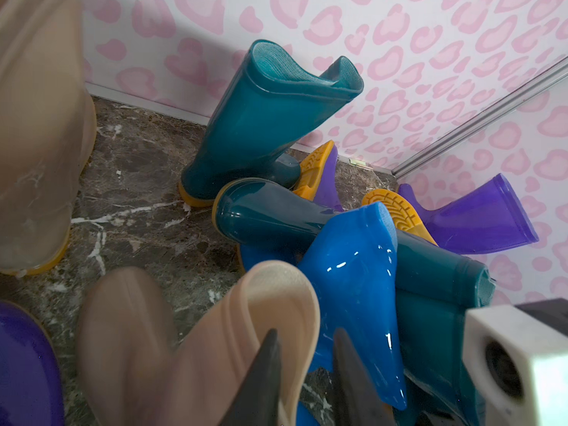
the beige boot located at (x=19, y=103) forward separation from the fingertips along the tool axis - 5.9 cm
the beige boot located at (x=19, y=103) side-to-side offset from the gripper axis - left 13.0 cm
